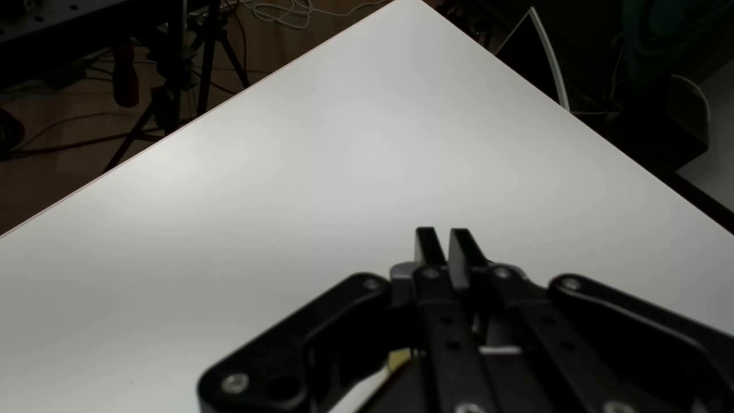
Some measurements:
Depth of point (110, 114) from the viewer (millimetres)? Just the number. 1222
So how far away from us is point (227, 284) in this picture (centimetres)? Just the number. 32
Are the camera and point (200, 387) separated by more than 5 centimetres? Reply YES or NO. YES.
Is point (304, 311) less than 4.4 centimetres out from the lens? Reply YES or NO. NO.
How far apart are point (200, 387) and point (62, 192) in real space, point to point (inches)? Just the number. 49
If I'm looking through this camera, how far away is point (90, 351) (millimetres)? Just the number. 262
